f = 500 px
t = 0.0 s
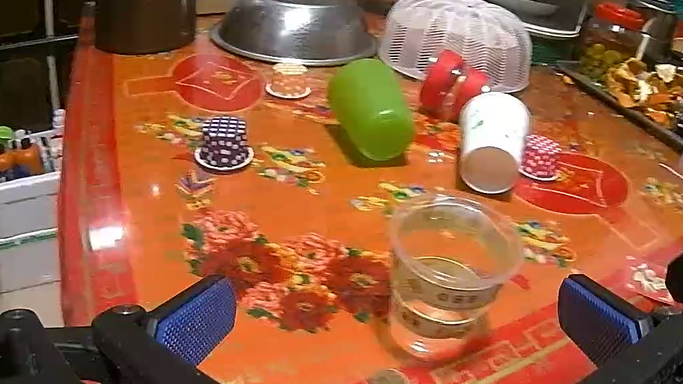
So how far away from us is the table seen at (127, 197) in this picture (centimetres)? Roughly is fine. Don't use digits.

thirty-four centimetres

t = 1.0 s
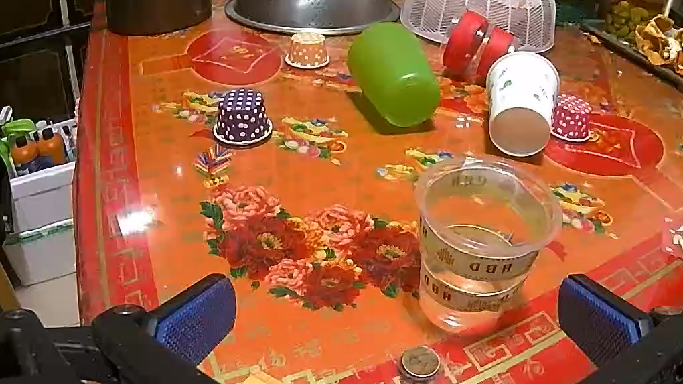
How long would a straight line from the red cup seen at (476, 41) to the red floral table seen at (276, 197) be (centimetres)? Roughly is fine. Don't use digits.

twenty-eight centimetres

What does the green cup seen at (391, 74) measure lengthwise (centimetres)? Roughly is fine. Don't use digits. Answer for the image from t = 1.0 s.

ten centimetres

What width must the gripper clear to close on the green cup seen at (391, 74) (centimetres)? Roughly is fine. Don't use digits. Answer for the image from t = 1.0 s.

six centimetres

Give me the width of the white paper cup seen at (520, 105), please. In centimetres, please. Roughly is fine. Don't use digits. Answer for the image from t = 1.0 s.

six centimetres

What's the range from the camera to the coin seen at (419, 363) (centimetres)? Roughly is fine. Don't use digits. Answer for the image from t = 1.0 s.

twenty-four centimetres

